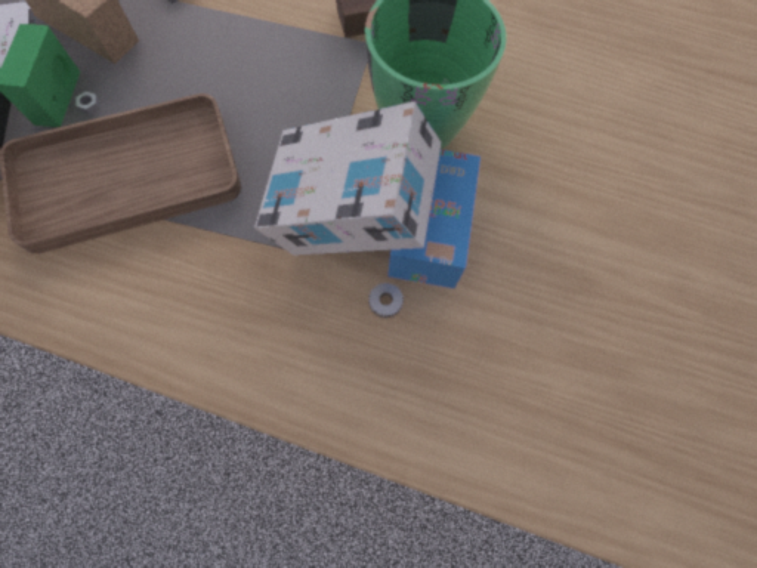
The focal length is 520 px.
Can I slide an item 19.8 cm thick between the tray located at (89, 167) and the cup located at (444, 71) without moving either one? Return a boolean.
false
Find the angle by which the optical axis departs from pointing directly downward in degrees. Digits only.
20
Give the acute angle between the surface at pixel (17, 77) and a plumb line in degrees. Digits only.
89
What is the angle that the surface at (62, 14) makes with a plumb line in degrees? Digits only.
0
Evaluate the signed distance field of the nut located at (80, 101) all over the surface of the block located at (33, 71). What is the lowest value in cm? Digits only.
1.0
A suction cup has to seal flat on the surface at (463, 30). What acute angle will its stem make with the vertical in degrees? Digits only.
83
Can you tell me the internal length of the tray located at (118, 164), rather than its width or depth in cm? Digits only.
17.1
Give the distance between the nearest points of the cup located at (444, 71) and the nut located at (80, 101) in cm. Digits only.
24.3
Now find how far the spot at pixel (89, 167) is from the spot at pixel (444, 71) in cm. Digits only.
31.0
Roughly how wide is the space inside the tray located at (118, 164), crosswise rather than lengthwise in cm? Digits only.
9.4
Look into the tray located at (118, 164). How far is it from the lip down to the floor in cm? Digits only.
1.4
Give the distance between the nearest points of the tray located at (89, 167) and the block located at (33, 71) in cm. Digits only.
1.6
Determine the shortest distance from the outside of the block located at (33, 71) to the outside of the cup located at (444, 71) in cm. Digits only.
26.4
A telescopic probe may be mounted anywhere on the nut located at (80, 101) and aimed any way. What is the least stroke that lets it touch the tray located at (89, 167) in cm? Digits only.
2.1
